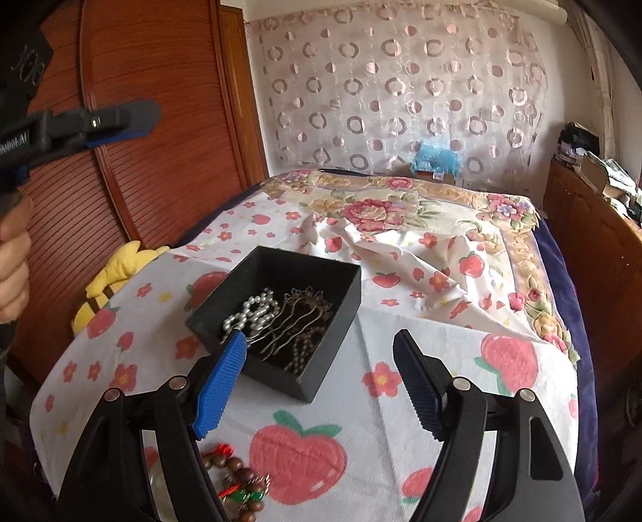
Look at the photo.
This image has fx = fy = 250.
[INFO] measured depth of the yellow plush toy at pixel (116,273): 0.488 metres
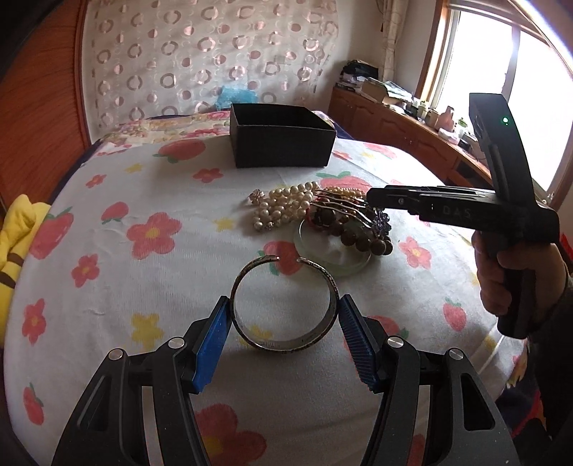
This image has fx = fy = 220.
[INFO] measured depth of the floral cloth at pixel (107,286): 0.127 metres
